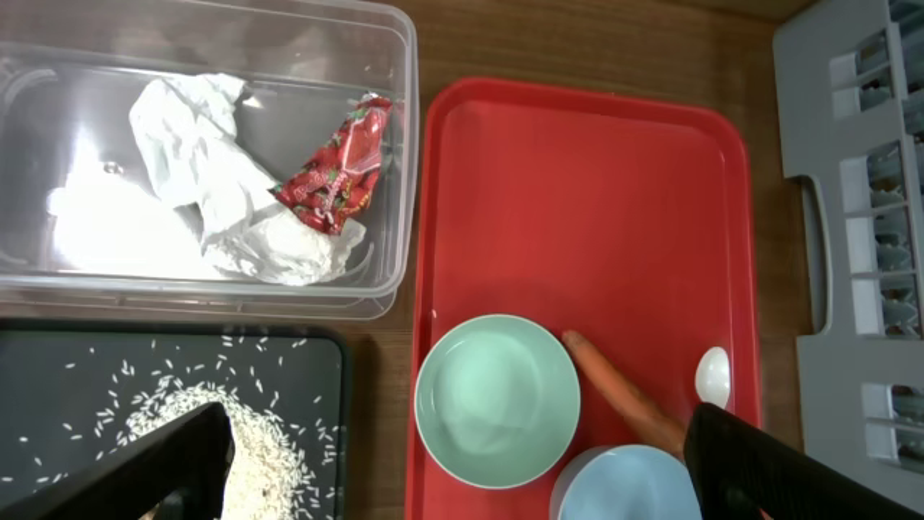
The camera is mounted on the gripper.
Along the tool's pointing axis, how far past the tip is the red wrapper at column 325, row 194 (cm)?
approx. 25.9 centimetres

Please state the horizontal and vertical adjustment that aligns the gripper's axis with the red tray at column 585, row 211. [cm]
10.7 centimetres right / 6.9 centimetres down

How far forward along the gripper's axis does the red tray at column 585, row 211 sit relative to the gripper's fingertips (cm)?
approx. 31.7 centimetres

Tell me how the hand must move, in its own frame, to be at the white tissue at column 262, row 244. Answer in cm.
13.1 centimetres left / 5.3 centimetres down / 20.8 centimetres forward

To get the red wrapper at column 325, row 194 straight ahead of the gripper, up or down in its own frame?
down

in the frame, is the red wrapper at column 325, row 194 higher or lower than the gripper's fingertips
higher

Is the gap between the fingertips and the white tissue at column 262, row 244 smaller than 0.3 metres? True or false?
true

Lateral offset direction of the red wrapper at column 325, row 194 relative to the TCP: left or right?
left

